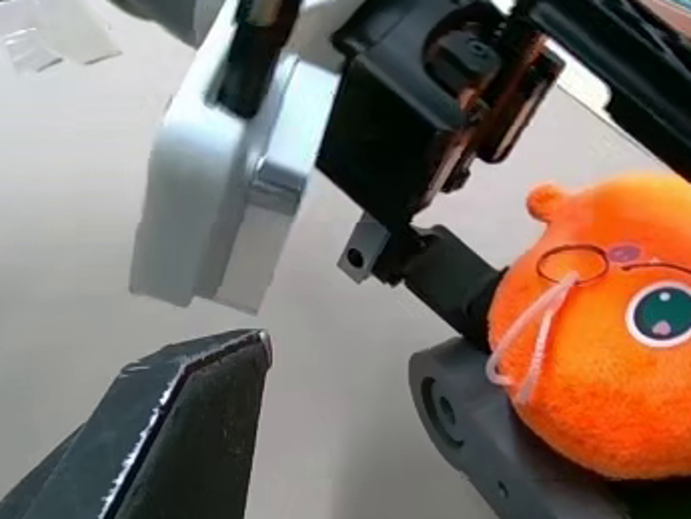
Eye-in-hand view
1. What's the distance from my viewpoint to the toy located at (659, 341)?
The toy located at (659, 341) is at a depth of 7.3 in.
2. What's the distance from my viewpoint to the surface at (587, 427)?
The surface at (587, 427) is at a depth of 7.3 in.
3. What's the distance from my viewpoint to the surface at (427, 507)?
The surface at (427, 507) is at a depth of 10.1 in.
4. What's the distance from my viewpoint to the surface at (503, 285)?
The surface at (503, 285) is at a depth of 8.5 in.
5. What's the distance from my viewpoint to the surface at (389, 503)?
The surface at (389, 503) is at a depth of 10.2 in.
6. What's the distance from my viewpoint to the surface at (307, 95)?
The surface at (307, 95) is at a depth of 6.3 in.
